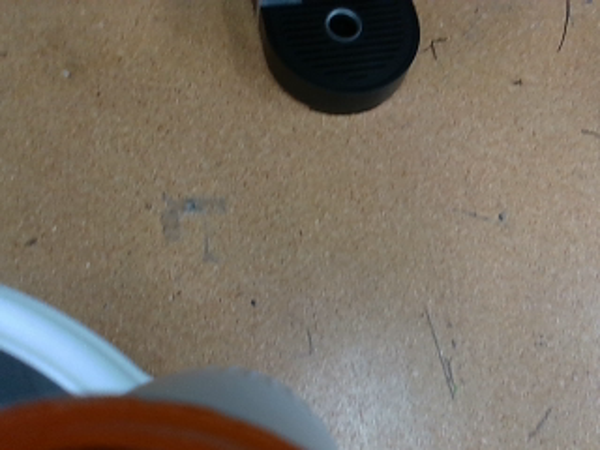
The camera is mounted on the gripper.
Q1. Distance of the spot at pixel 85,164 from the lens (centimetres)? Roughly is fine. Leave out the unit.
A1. 40

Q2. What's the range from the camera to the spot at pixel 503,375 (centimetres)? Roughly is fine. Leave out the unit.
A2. 39

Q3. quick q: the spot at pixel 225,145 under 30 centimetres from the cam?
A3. no

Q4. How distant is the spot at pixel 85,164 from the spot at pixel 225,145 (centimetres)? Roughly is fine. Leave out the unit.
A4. 10

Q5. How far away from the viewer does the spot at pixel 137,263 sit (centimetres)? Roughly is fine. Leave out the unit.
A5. 38

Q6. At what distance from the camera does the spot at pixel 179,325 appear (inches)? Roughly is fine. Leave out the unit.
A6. 15

